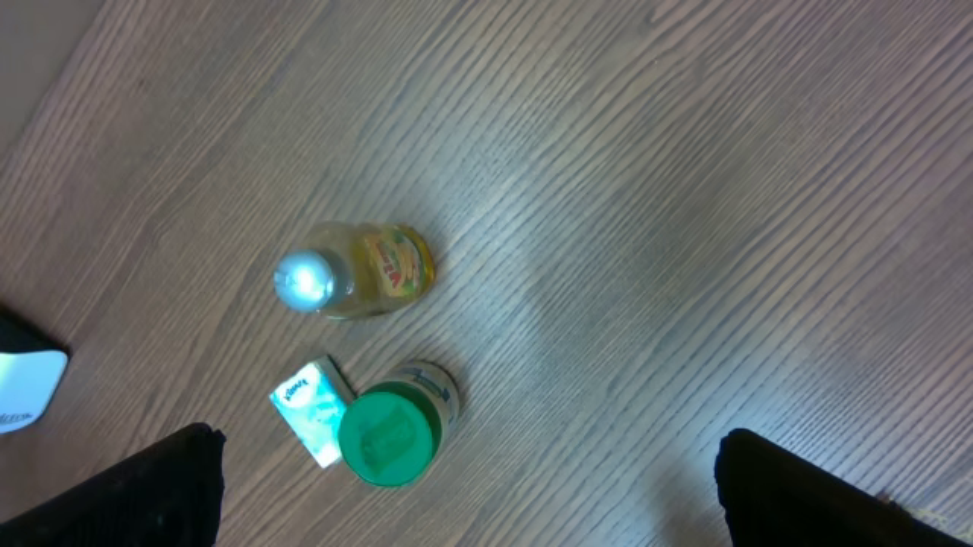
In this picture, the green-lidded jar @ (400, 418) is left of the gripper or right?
Left.
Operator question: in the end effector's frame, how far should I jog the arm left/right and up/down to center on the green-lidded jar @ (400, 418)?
Left 5.4 cm, down 14.9 cm.
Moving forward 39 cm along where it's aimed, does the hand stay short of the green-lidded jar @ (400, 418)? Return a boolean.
False
